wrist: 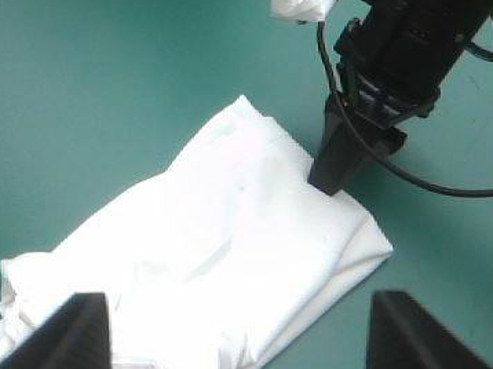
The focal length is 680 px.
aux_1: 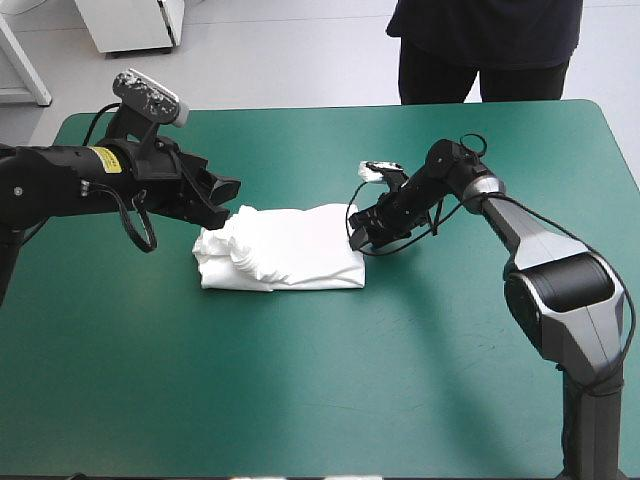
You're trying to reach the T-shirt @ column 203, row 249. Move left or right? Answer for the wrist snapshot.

left

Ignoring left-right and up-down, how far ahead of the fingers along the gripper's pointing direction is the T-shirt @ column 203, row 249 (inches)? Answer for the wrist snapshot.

12.6 inches

